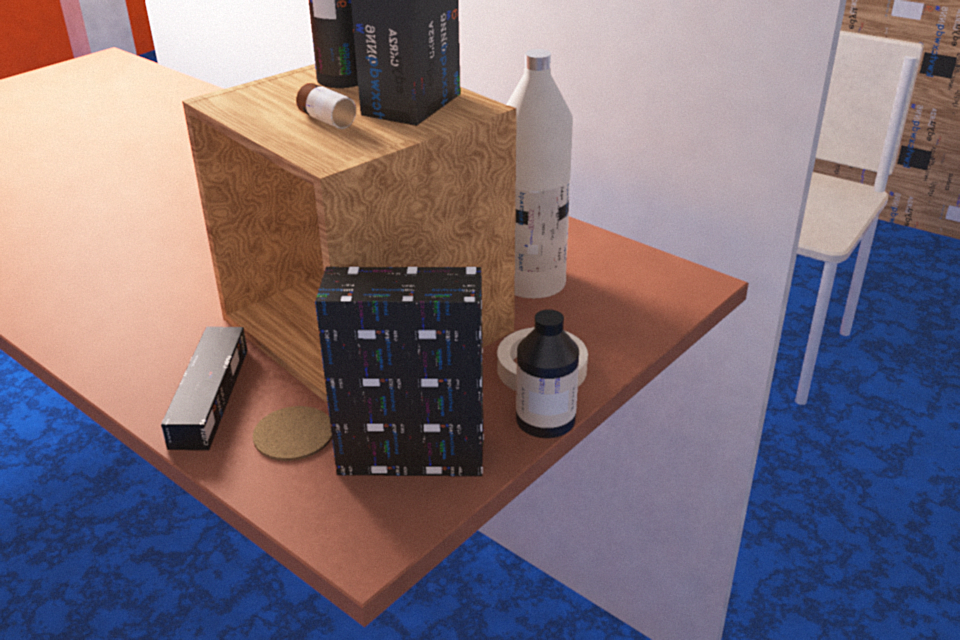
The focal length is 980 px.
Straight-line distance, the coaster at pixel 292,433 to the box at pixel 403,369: twenty centimetres.
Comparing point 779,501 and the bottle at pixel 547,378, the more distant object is point 779,501.
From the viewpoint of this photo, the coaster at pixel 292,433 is one hundred five centimetres away.
